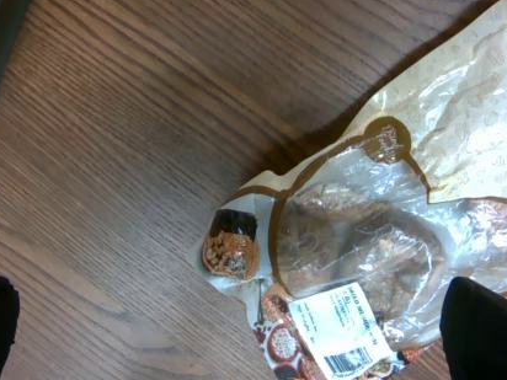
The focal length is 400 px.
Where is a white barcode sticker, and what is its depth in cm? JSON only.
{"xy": [337, 326], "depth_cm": 20.9}
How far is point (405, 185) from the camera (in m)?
0.194
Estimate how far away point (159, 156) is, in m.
0.239
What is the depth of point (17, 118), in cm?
25.3
